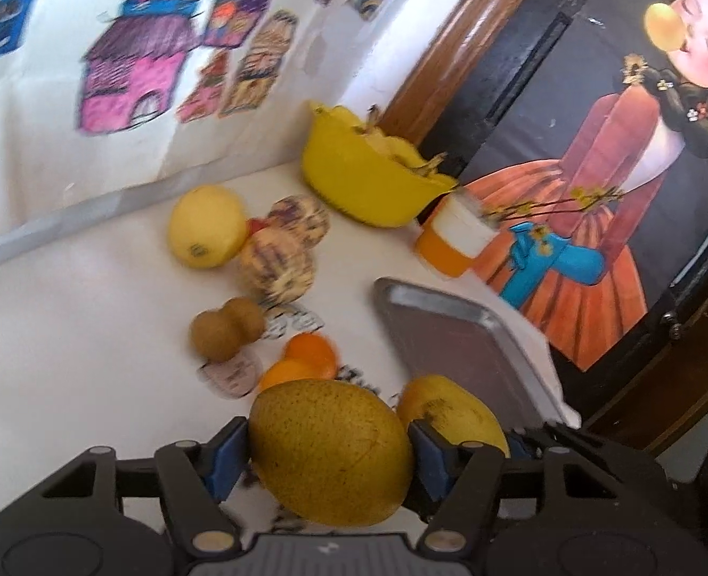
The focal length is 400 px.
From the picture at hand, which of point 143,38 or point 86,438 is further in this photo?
point 143,38

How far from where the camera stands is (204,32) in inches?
7.60

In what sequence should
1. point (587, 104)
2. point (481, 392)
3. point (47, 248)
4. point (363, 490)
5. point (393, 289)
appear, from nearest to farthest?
point (363, 490) → point (47, 248) → point (481, 392) → point (393, 289) → point (587, 104)

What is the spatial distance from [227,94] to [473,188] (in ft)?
2.12

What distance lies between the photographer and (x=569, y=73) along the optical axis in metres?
0.65

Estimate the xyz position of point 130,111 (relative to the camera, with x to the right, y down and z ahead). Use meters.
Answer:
(-0.124, -0.105, 0.184)

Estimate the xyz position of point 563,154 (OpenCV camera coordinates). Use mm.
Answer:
(449, -293, 728)

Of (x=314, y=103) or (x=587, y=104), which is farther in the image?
(x=587, y=104)

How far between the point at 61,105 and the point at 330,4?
28.8 centimetres

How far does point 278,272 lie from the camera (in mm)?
244

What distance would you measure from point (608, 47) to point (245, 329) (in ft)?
2.98

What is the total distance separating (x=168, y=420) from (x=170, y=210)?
181 millimetres

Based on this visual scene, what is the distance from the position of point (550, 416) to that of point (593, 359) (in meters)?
0.69

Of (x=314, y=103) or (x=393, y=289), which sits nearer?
(x=393, y=289)

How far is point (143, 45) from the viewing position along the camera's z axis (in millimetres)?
159

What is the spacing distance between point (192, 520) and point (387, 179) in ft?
1.34

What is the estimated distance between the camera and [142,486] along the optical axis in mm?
80

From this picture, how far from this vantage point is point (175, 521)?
0.06 metres

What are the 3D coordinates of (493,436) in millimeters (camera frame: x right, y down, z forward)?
(65, 66, 165)

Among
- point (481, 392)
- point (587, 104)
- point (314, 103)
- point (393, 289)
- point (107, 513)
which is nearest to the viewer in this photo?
point (107, 513)

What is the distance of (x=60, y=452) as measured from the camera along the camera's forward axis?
0.12 meters

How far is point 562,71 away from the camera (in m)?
0.65

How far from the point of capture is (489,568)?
0.05 meters
